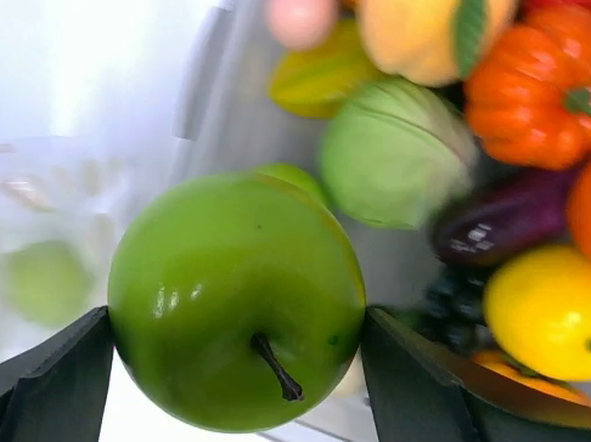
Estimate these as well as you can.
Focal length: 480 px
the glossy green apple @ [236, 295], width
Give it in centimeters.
Somewhere near 6.9 centimeters.

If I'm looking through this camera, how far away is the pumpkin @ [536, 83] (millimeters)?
It's roughly 229 millimeters from the lens.

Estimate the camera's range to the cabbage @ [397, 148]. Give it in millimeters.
I'd say 279 millimeters.

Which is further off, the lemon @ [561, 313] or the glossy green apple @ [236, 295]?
The lemon is farther.

